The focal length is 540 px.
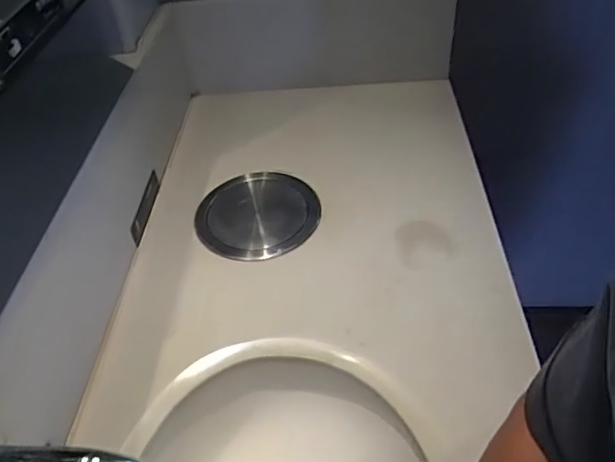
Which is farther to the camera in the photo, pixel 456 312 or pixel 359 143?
pixel 359 143

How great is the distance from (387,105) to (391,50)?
0.189m

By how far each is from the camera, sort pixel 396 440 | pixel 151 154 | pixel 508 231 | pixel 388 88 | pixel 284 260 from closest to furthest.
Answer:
pixel 396 440 < pixel 284 260 < pixel 151 154 < pixel 388 88 < pixel 508 231

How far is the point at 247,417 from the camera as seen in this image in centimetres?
71.1

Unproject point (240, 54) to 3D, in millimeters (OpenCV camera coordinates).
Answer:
(-142, -374, 1133)

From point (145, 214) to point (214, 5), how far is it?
442 mm

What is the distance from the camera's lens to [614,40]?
1.149m

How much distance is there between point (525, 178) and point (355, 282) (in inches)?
30.79

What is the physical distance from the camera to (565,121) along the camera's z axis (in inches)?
49.75

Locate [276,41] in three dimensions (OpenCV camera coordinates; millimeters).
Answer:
(-65, -390, 1106)

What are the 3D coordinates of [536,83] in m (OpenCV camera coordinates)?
(0.479, -0.311, 1.185)

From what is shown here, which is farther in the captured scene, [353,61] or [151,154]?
[353,61]

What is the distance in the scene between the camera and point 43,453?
1.422 feet

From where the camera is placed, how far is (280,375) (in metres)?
0.699

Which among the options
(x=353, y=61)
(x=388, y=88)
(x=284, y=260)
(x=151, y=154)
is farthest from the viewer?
(x=353, y=61)

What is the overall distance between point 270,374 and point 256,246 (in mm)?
195

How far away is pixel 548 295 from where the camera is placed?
151.8 centimetres

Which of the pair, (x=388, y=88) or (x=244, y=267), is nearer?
(x=244, y=267)

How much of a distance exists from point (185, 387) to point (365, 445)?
0.755ft

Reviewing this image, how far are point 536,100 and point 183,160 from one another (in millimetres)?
774

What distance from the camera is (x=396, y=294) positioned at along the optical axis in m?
0.724

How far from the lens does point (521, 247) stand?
4.683 feet

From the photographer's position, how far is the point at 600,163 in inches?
53.43
